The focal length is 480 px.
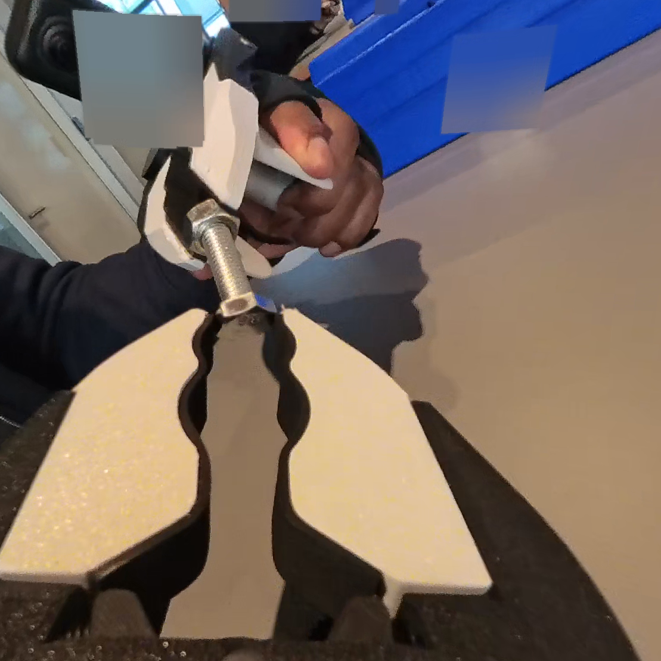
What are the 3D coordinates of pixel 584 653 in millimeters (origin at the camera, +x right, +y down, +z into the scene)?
(29, 38, 63)

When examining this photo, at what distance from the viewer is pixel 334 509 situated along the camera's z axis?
0.243ft

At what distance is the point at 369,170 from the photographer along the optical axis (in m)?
0.26

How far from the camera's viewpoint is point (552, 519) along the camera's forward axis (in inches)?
6.52

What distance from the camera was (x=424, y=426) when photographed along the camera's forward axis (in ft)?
0.31

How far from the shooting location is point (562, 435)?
0.19 meters

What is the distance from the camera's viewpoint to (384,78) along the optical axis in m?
0.40

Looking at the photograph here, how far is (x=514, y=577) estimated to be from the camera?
7.0 cm

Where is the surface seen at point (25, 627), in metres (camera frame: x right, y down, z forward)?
(-0.036, 0.035, 0.050)

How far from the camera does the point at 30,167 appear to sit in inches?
95.57

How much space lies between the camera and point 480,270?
28.7 cm
